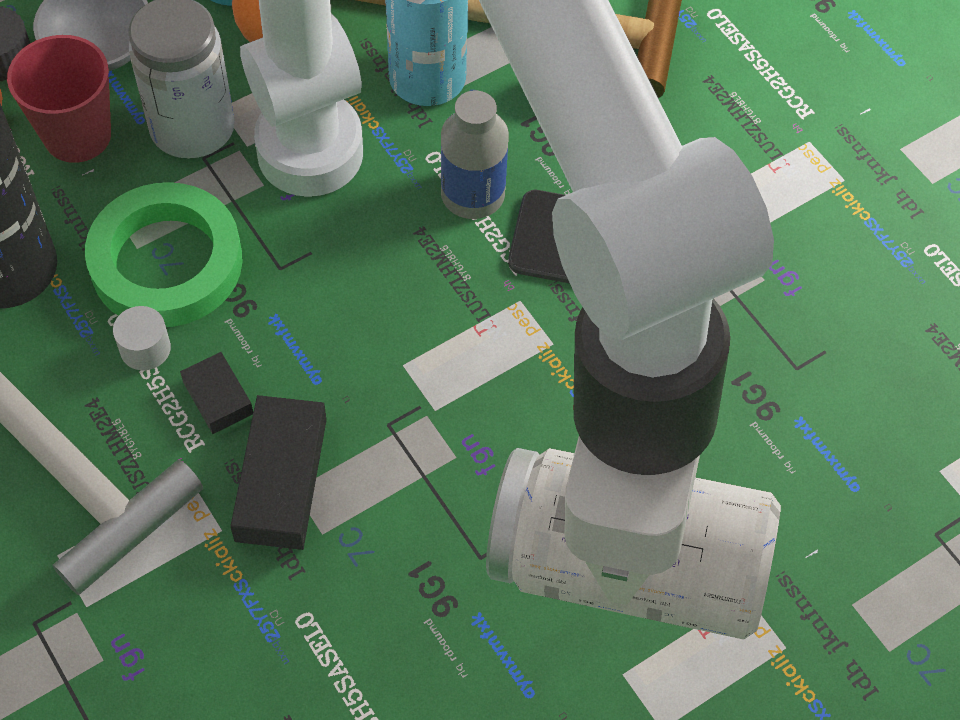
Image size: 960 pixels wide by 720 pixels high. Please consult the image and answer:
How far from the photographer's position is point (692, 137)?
1.299 m

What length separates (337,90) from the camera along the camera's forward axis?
3.862 feet

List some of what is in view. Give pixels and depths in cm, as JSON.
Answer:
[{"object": "block", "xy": [217, 392], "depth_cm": 115.8}, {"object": "cup", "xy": [61, 86], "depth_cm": 127.2}]

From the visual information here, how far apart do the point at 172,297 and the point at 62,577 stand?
0.221 metres

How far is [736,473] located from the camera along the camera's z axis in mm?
1155

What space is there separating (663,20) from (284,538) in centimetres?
53.3

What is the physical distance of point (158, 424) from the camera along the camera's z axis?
1164 millimetres

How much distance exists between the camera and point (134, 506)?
1104 mm

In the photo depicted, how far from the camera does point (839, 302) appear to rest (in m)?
1.227

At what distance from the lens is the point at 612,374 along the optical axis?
719 mm

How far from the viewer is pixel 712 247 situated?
646 millimetres

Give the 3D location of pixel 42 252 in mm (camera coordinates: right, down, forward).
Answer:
(-320, -79, 1190)

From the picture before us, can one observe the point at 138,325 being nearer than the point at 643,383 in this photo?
No

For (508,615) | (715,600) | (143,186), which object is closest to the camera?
(715,600)

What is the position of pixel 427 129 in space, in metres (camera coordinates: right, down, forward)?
(-0.042, -0.184, 1.297)

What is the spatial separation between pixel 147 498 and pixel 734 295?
1.502 ft

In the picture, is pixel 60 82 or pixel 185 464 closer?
pixel 185 464

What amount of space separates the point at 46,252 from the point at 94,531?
226 mm
